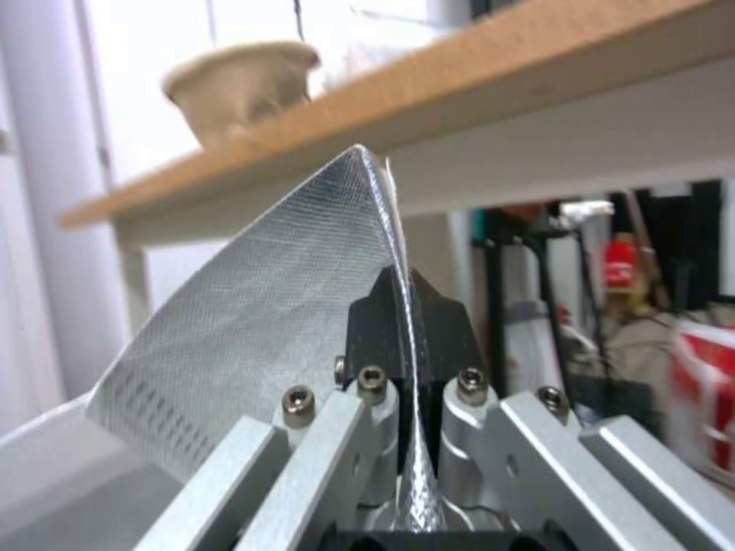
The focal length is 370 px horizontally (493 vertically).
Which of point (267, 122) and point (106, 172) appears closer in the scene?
point (267, 122)

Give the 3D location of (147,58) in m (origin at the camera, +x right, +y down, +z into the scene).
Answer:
(-0.715, -0.541, 1.187)

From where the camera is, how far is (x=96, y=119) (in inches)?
44.62

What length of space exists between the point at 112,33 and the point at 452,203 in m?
1.300

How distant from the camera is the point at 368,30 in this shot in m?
0.333

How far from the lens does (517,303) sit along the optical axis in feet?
3.880

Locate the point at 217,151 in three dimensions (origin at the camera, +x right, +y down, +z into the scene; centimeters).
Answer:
(-13.5, -8.6, 33.0)

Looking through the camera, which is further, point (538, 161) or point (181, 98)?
point (181, 98)

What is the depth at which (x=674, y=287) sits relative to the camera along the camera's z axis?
7.353ft

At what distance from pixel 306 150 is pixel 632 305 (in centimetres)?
245.2

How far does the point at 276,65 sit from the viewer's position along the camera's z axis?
35.4 cm

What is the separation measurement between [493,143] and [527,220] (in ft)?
2.549

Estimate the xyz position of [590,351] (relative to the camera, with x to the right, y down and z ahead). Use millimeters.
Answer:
(704, 168, 1166)

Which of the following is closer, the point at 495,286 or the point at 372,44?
the point at 372,44

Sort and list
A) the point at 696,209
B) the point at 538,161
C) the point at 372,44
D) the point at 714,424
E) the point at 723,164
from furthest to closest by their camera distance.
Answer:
the point at 696,209, the point at 714,424, the point at 372,44, the point at 538,161, the point at 723,164

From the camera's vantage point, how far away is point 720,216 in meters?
2.081

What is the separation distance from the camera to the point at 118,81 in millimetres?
1149

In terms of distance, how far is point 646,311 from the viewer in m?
2.201

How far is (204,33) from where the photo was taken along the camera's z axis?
132.7cm

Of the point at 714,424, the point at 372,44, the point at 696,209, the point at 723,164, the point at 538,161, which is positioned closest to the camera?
the point at 723,164

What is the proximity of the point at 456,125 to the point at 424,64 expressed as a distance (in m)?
0.070

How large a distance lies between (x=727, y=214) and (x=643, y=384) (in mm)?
1456

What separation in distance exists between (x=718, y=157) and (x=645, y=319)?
240.3cm
